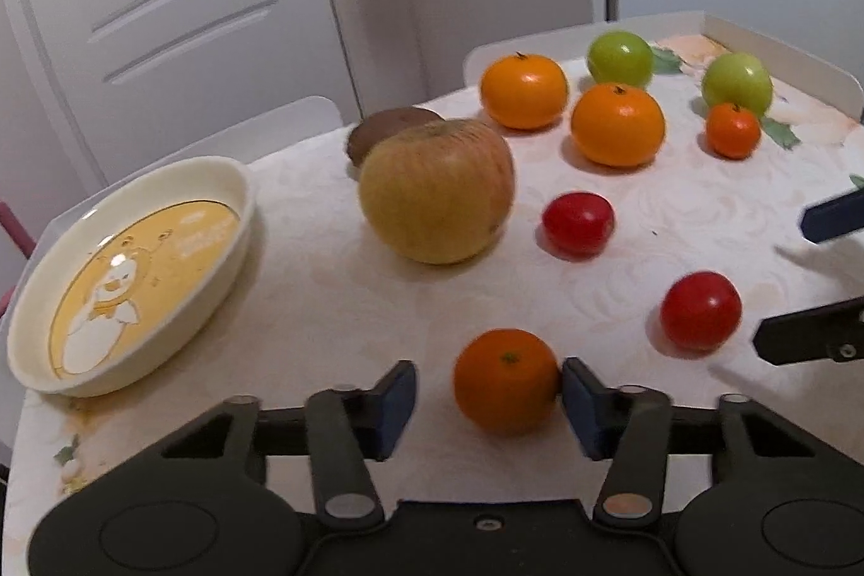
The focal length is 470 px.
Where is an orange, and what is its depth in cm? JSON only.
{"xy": [507, 371], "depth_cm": 14.3}
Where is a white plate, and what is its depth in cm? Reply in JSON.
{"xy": [125, 303], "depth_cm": 22.1}
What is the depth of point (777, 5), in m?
0.528
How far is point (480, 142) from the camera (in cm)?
19.3
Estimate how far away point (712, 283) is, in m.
0.165
